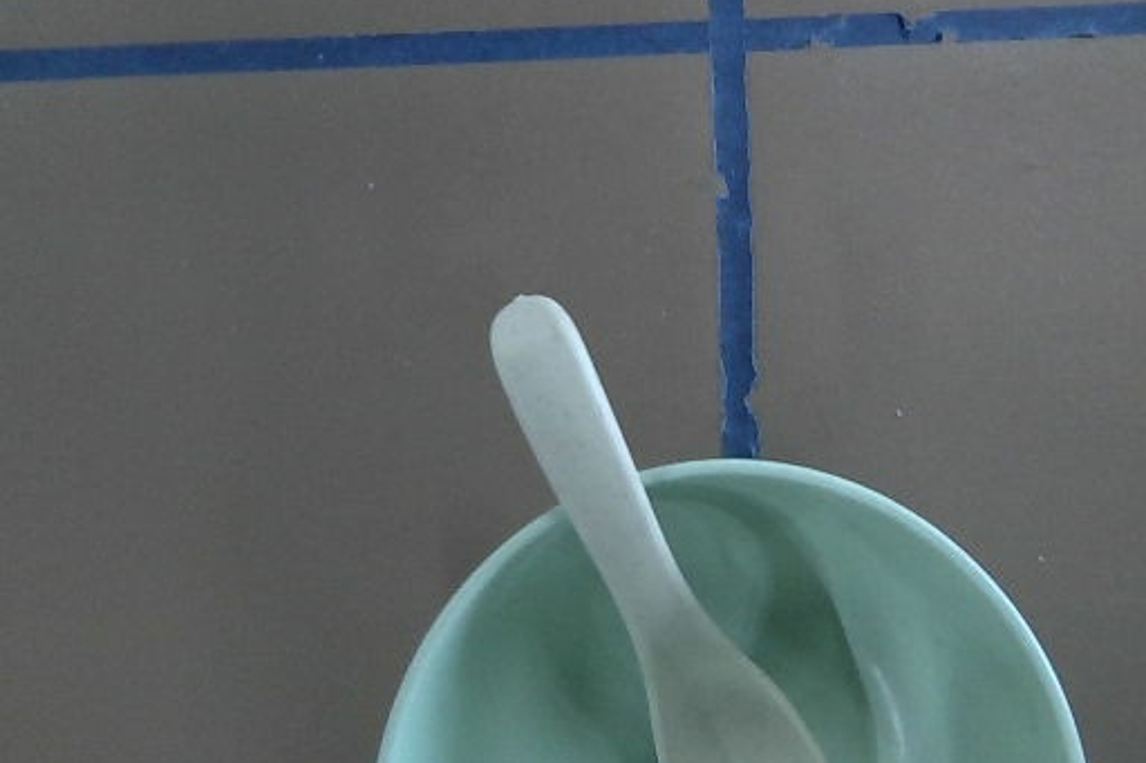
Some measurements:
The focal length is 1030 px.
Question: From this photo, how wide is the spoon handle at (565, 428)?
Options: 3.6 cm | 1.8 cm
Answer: 1.8 cm

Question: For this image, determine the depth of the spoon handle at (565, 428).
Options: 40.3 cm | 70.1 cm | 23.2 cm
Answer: 23.2 cm

